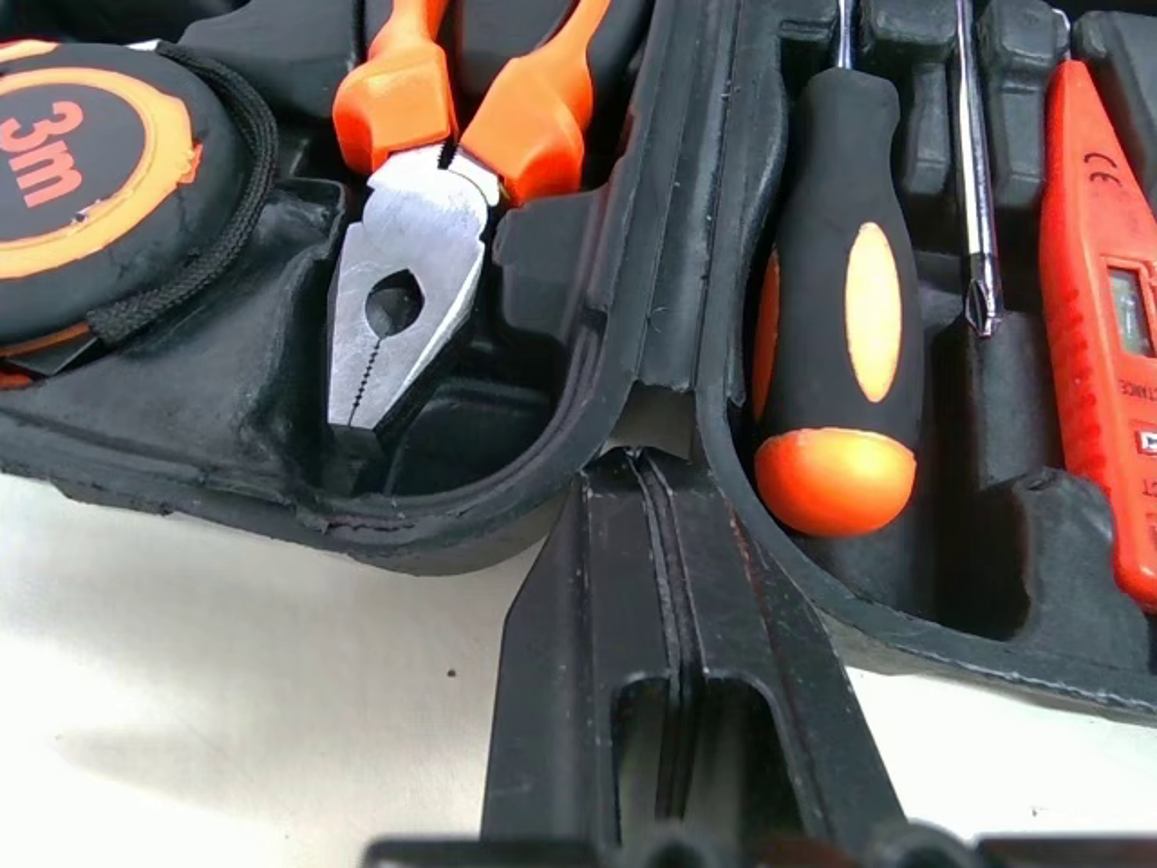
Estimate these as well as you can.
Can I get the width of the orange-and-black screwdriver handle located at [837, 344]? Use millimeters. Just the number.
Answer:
23
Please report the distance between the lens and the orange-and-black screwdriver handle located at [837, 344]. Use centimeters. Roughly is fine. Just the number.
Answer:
10
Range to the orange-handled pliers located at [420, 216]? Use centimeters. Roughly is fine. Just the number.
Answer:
11
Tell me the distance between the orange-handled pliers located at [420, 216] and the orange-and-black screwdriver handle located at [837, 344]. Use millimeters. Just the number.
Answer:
66
